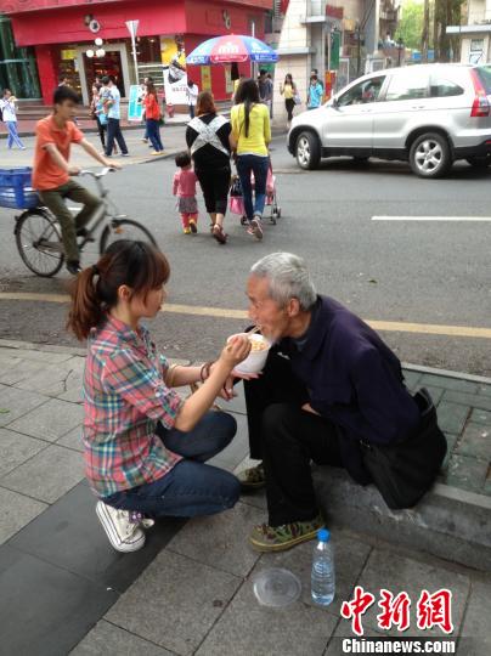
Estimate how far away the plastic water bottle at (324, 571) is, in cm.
220.5
